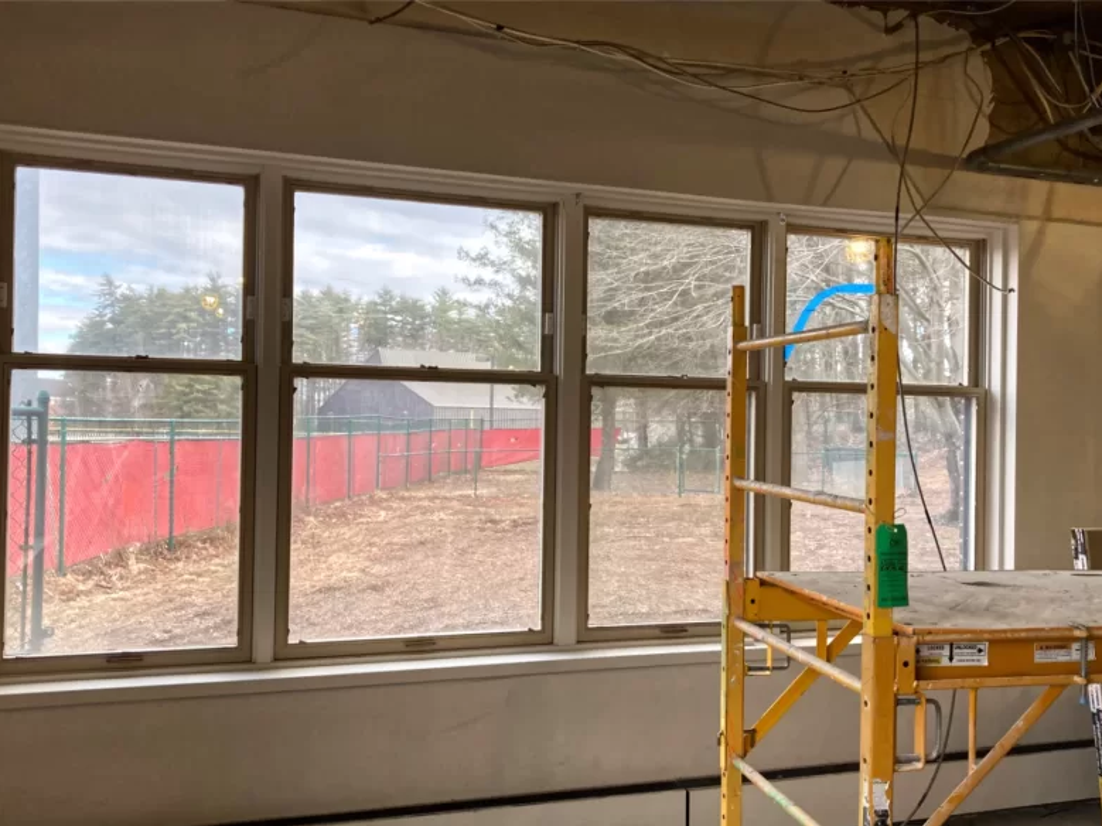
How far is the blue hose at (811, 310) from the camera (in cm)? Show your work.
Edges: (783, 353), (871, 283)
Real span ≈ 41.9 cm
Span in pixels = sqrt((871 - 783)^2 + (353 - 283)^2) = 112 px
Focal length ≈ 760 px
Distance from the camera = focal length * real span / span in pixels = 760 * 41.9 / 112 = 284.3 cm
